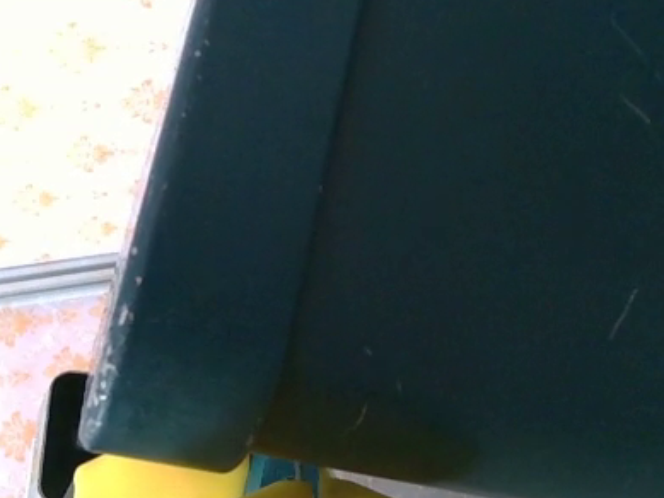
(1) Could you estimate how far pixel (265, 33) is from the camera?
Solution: I'd estimate 6.4 centimetres.
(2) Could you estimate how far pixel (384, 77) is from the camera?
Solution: I'd estimate 6.9 centimetres.
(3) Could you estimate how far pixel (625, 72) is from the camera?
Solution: I'd estimate 7.7 centimetres.
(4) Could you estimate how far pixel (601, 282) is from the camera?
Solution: I'd estimate 7.4 centimetres.
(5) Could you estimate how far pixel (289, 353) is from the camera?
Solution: I'd estimate 6.4 centimetres.
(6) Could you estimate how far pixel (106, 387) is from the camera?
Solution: I'd estimate 6.2 centimetres.
